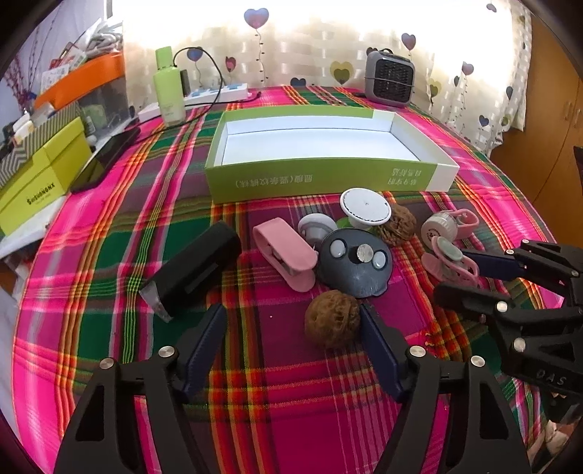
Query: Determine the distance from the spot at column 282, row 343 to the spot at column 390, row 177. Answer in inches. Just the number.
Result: 6.3
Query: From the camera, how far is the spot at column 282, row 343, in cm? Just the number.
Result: 11.2
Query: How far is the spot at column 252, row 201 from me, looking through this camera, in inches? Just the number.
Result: 7.0
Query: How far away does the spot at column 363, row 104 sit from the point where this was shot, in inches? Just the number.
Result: 15.5
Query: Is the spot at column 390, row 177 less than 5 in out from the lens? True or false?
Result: false
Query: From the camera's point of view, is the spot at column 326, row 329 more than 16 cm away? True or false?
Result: false
